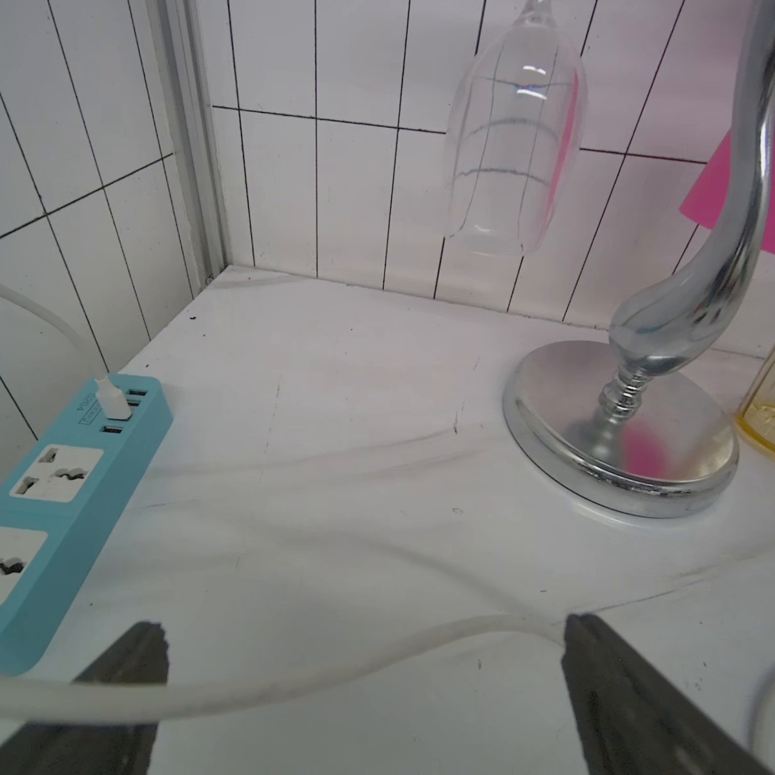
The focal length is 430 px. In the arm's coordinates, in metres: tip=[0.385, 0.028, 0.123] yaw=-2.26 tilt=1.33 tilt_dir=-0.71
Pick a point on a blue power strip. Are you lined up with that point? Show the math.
Blue power strip: at (29, 510)
Going straight down, the gripper lands at: (326, 762)
Offset right in the picture ≈ -0.149 m
Offset up in the picture ≈ 0.086 m
Picture right, in the arm's axes = (cos(yaw), sin(yaw)) = (cos(-2.26), sin(-2.26)) = (-0.636, -0.772)
Picture up, in the arm's axes = (-sin(yaw), cos(yaw)) = (0.772, -0.636)
Move = offset right · picture right + offset up · picture up = -0.149 · (-0.636, -0.772) + 0.086 · (0.772, -0.636) = (0.161, 0.060) m
New position = tip + move = (0.385, 0.028) + (0.161, 0.060) = (0.546, 0.088) m
Length of the move = √(0.161² + 0.060²) = 0.172 m
Lined up (within 0.02 m)? 0.172 ≥ 0.02, so no
